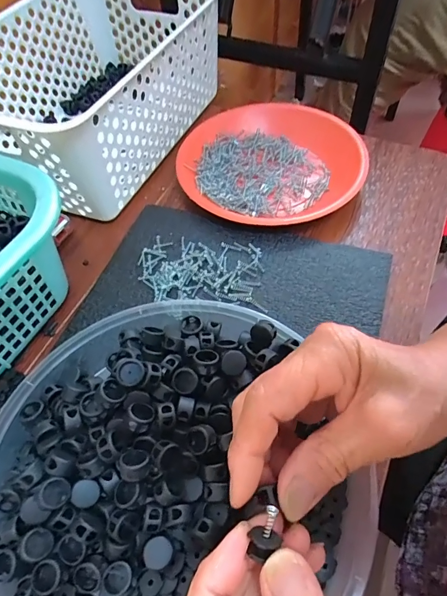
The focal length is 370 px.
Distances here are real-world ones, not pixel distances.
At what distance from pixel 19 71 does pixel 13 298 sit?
0.196 metres

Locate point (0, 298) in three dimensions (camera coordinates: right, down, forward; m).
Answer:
(-0.152, 0.002, 0.264)

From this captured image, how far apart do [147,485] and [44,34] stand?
367 mm

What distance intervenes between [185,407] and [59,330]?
162 mm

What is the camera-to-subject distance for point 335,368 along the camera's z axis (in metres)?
0.155

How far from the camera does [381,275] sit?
323 mm

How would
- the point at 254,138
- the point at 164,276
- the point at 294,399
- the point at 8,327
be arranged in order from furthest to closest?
the point at 254,138
the point at 164,276
the point at 8,327
the point at 294,399

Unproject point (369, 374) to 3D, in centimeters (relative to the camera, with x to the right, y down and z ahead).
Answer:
(6.3, 3.3, 15.7)

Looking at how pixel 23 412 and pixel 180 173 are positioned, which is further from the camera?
pixel 180 173

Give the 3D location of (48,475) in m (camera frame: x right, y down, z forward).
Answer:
(-0.100, 0.102, 0.212)

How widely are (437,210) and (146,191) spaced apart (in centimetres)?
30.6

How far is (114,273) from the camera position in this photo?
35.3 cm

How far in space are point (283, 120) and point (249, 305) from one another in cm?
24.9

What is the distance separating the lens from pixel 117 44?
1.750 feet

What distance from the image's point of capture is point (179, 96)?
1.411 feet

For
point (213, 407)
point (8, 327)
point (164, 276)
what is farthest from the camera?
point (164, 276)

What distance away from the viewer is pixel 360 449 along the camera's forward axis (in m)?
0.152

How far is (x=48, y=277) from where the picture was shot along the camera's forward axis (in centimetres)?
30.4

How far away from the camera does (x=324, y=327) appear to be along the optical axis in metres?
0.165

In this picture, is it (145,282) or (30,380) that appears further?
(145,282)

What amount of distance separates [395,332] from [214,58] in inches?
14.93

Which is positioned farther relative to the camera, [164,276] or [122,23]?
[122,23]

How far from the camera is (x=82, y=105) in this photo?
0.505 meters
